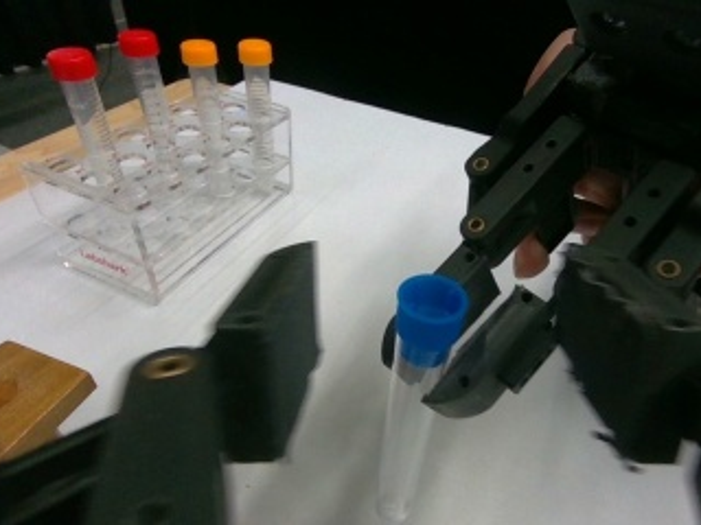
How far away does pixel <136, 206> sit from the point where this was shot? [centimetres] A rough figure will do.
26 centimetres
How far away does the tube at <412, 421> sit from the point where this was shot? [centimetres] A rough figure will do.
14 centimetres
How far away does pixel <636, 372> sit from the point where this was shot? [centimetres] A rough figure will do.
7 centimetres
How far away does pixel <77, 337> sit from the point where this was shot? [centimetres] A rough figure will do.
28 centimetres
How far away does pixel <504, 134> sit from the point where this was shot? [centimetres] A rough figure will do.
15 centimetres
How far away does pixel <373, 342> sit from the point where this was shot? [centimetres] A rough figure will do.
29 centimetres
